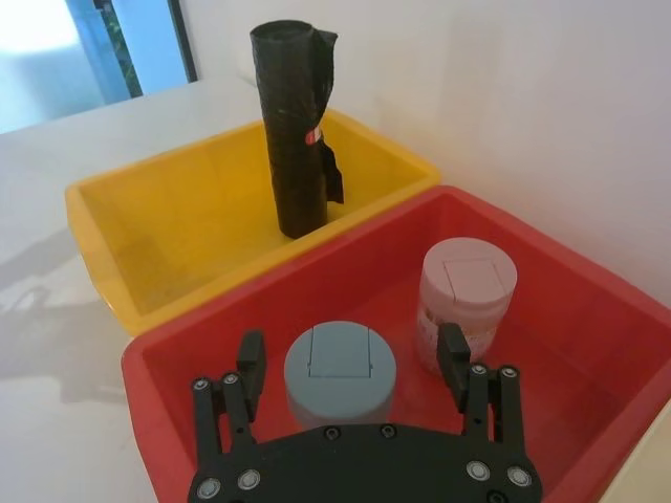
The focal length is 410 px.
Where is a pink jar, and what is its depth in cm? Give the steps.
Location: (469, 275)
Endpoints: (419, 302), (505, 310)
Size in the image = √((505 − 419)² + (310 − 302)²) = 86 px
True size ≈ 4.3 cm
Distance = focal length × true size / size in the image = 410 × 4.3 / 86 = 20.5 cm
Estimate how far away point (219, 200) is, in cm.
37.8
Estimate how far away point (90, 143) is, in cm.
49.6
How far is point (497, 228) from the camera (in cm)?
26.2
